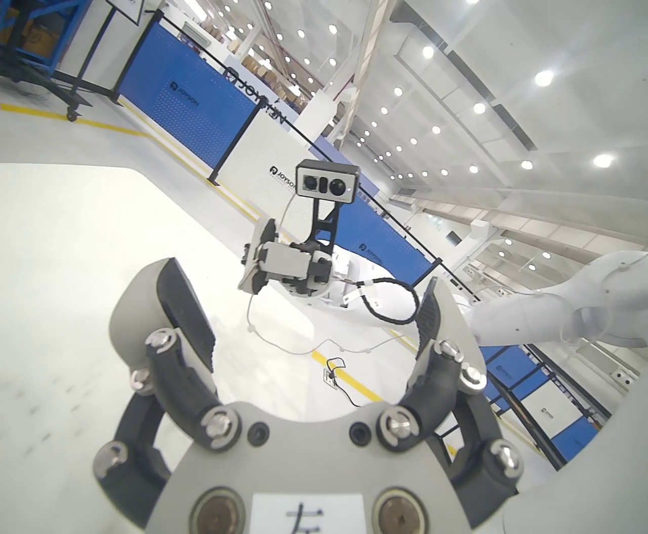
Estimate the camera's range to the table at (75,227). Approximately 1.1 ft.
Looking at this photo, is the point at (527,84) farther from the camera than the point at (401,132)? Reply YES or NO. NO
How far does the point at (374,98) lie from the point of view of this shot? It's roughly 17.1 ft from the lens.
